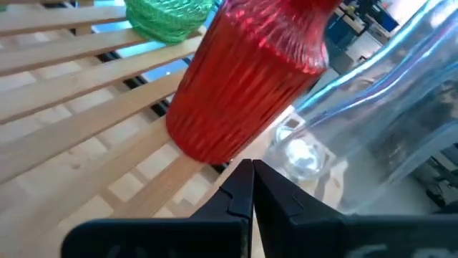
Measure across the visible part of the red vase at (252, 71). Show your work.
Physical size ≈ 5.3 cm
Opposite edges: (200, 44), (297, 95)
Apparent size = √((297 - 200)² + (95 - 44)²) = 110 px
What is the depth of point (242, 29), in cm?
9.4
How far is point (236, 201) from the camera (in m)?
0.066
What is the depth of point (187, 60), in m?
0.205
